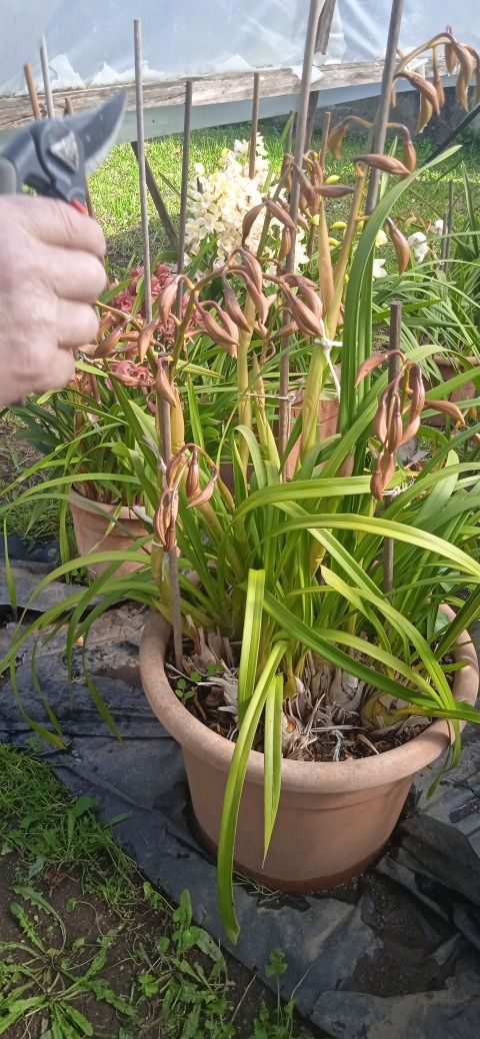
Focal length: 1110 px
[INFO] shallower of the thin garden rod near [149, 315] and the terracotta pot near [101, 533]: The thin garden rod
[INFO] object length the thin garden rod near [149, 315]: 0.74 m
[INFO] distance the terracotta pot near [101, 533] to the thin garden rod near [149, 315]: 0.67 m
